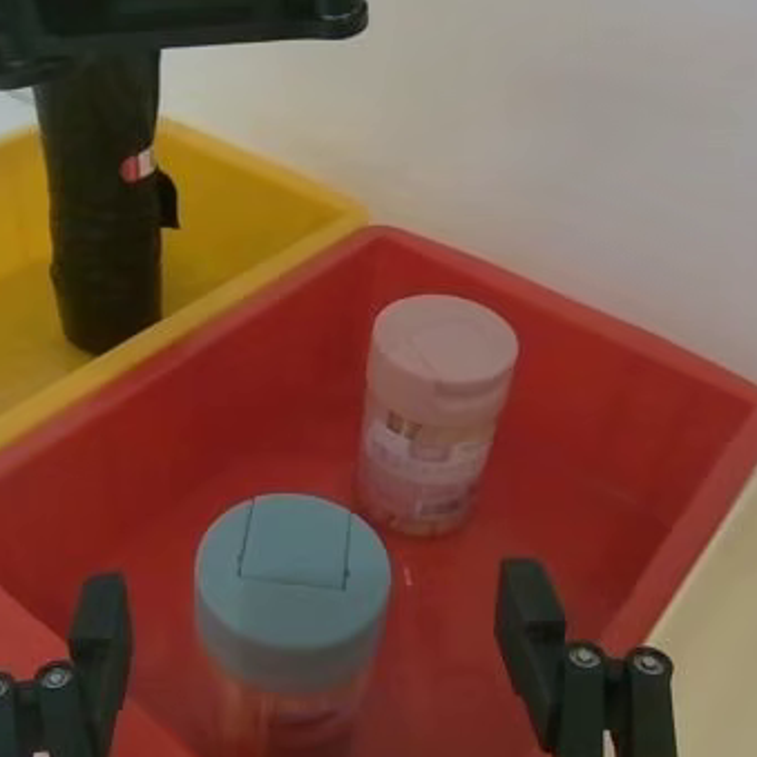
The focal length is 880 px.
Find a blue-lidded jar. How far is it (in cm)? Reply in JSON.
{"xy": [291, 590], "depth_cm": 21.3}
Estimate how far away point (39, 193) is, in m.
0.435
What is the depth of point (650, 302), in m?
0.391
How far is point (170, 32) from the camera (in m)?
0.115
